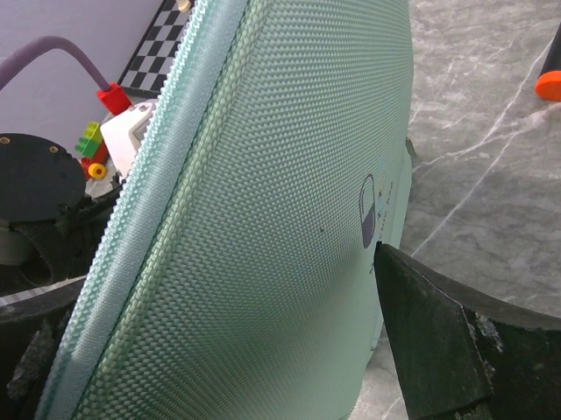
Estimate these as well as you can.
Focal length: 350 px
Would you say point (474, 53) sits under 30 centimetres away from the camera? True or false?
Answer: false
what is distance of point (246, 52) to the camera
(Unit: cm)
Answer: 6.9
Is the distance from the camera to point (112, 163) smaller than the distance from the camera to point (336, 161)? True or false?
Answer: false
From where the camera is, is point (105, 156) the more distant one compared to point (458, 287)? True or false?
Answer: true
Give me the depth of point (115, 226). (Unit: cm)
Answer: 6.5
Distance between point (115, 226) and point (246, 52) please
(Unit: cm)
Answer: 4.3
How far off is point (112, 163) from point (336, 161) (cm)?
Answer: 64.4
